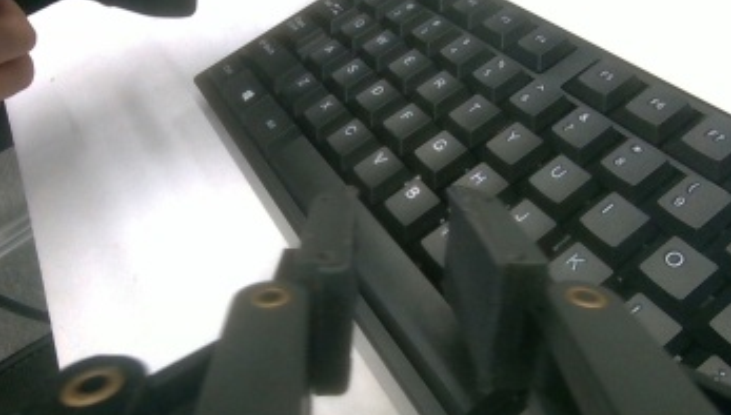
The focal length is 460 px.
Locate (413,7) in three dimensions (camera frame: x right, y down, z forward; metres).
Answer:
(0.021, -0.088, 0.198)

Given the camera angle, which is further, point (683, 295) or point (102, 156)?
point (102, 156)

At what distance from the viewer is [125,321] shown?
167mm

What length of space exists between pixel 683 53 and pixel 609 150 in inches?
3.13

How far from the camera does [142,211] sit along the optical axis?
0.640 feet

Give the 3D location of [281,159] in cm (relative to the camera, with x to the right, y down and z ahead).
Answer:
(-3.1, -1.8, 17.0)

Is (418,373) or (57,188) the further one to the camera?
(57,188)

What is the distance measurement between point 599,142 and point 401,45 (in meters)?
0.087

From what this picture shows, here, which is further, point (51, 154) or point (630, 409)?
point (51, 154)

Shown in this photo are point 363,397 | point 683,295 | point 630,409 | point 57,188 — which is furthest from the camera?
point 57,188

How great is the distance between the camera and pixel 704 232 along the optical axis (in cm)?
12.0

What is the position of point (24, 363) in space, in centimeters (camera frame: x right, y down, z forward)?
(-22.5, 10.3, 30.2)

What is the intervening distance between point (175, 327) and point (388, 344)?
3.16 inches

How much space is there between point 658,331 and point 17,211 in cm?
137.9

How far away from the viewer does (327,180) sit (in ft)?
0.523

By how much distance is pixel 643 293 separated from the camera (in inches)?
4.67

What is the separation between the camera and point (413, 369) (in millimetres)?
123

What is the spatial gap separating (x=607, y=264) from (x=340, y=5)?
16.1cm

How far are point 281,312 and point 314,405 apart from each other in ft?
0.276

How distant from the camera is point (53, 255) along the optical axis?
0.192 metres

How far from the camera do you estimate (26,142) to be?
0.241 meters

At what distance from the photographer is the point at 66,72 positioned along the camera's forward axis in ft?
0.885

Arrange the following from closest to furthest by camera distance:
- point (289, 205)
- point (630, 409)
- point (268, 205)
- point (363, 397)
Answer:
point (630, 409), point (363, 397), point (289, 205), point (268, 205)
